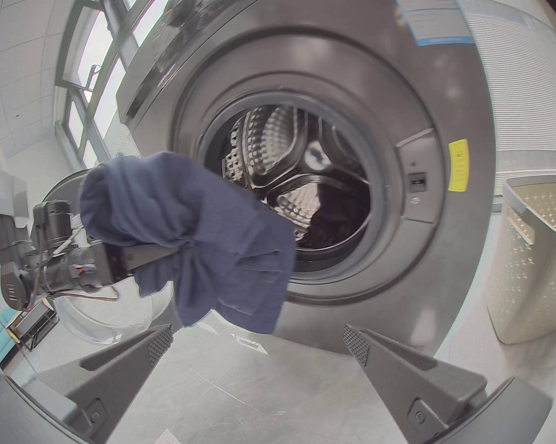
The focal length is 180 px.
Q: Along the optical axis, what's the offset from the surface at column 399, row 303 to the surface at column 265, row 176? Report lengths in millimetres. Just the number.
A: 335
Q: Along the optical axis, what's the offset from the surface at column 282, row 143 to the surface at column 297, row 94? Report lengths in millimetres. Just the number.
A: -337
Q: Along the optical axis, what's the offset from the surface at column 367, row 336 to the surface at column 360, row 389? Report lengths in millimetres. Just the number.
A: 257
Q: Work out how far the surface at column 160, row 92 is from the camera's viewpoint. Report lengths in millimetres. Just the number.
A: 237
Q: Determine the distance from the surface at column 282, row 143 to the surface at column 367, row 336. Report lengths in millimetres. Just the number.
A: 528
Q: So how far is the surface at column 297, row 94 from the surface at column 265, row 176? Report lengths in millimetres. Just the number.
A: 419
